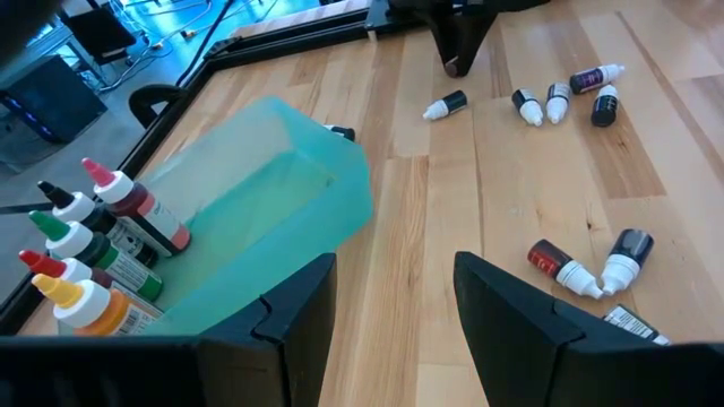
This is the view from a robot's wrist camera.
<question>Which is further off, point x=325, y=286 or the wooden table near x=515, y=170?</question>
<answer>the wooden table near x=515, y=170</answer>
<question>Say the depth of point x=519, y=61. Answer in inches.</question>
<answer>approx. 16.9 in</answer>
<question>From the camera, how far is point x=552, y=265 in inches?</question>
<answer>approx. 9.5 in</answer>
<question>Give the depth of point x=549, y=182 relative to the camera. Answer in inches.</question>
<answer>approx. 11.9 in</answer>
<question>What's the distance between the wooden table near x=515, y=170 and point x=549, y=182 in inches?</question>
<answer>approx. 1.2 in</answer>
